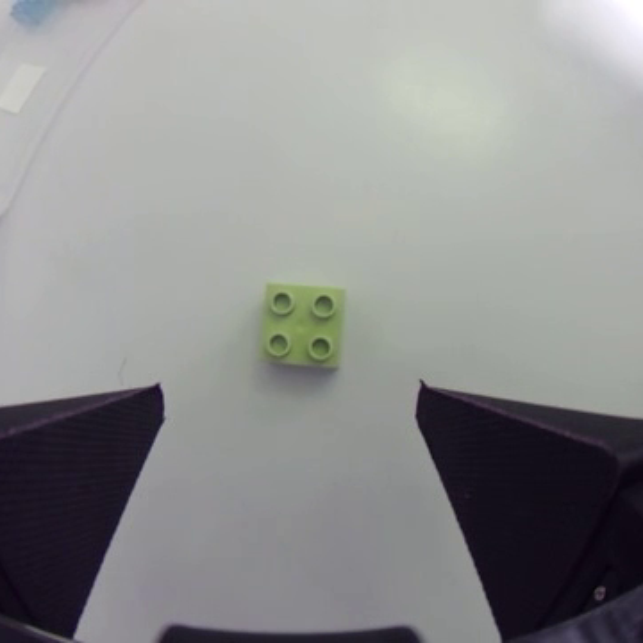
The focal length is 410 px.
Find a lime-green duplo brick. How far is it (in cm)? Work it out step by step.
Location: (302, 311)
Edges: (264, 323), (342, 328)
Apparent size = sqrt((342 - 264)^2 + (328 - 323)^2) = 78 px
Physical size ≈ 3.1 cm
Depth = focal length * physical size / apparent size = 410 * 3.1 / 78 = 16.3 cm
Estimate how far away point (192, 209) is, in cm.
18.9
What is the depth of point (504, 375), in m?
0.159
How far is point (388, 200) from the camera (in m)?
0.176
